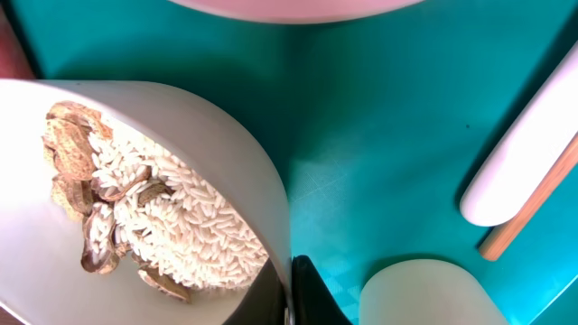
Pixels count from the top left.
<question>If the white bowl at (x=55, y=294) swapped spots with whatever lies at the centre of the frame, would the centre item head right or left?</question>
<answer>left</answer>
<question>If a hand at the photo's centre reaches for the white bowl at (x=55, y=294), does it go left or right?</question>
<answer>left</answer>
